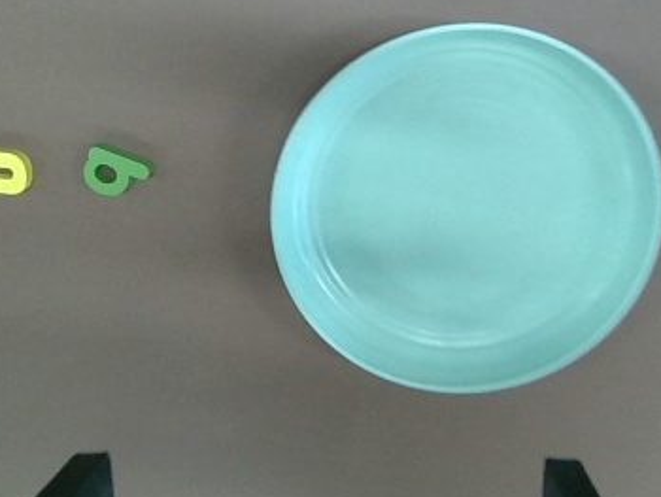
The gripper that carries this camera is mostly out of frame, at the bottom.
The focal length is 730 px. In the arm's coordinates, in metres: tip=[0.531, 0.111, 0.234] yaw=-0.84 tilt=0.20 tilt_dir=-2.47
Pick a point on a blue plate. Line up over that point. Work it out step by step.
Blue plate: pixel (469, 191)
Going straight down, the gripper lands at: (363, 185)
Error right in the picture ≈ 0.056 m
Error up in the picture ≈ -0.005 m
Picture right, in the arm's axes = (cos(yaw), sin(yaw)) = (cos(-0.84), sin(-0.84)) = (0.667, -0.745)
Picture up, in the arm's axes = (-sin(yaw), cos(yaw)) = (0.745, 0.667)
Move = error right * picture right + error up * picture up = 0.056 * (0.667, -0.745) + (-0.005) * (0.745, 0.667) = (0.034, -0.045) m
New position = tip + move = (0.531, 0.111) + (0.034, -0.045) = (0.565, 0.066) m
Distance to move = sqrt(0.034^2 + (-0.045)^2) = 0.056 m
Already lined up (within 0.02 m)? 0.056 >= 0.02, so no
